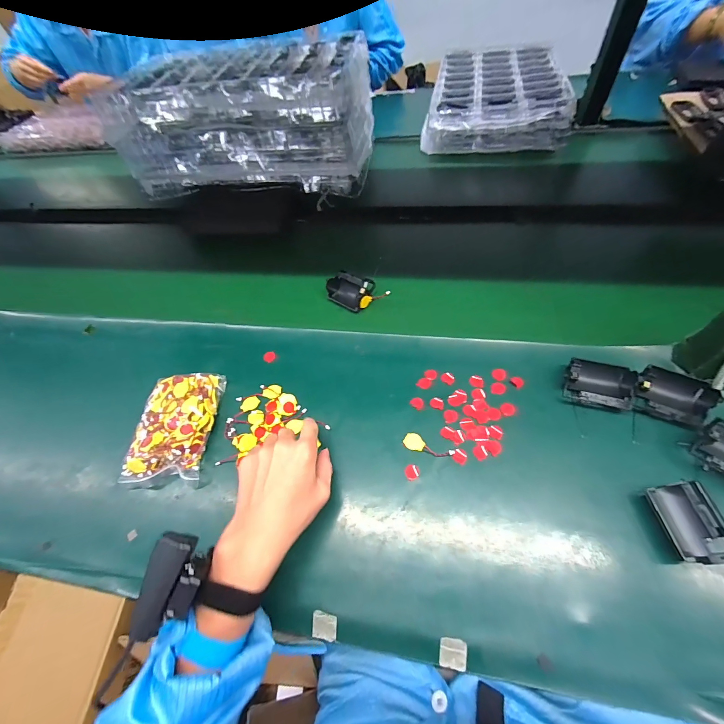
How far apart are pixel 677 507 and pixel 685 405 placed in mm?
124

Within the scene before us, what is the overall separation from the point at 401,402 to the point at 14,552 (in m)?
0.484

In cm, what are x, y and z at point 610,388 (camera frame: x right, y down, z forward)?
(30.9, 3.3, 41.0)

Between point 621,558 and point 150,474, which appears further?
point 150,474

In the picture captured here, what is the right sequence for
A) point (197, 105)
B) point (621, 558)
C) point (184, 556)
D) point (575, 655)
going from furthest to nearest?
point (197, 105)
point (621, 558)
point (575, 655)
point (184, 556)

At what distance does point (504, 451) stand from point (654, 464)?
156 millimetres

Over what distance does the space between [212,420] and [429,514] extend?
0.964ft

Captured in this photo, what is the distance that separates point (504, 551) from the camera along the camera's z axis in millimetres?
337

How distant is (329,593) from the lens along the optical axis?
1.088 ft

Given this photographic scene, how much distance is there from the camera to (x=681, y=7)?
0.849m

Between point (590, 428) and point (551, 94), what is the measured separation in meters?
0.742

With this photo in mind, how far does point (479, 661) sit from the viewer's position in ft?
0.970

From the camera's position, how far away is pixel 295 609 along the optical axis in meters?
0.326

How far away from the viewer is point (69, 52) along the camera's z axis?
1.061m

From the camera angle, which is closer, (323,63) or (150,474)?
(150,474)

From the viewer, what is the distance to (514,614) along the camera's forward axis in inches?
12.19

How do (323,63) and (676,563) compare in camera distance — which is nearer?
(676,563)

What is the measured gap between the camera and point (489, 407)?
417 millimetres

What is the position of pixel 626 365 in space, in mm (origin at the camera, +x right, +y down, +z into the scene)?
(318, 4, 395)

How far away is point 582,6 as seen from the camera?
5.746 ft

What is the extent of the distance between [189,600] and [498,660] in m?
0.271

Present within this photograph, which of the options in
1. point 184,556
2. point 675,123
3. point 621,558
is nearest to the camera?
point 184,556

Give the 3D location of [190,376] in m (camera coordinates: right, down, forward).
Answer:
(-0.237, 0.020, 0.456)
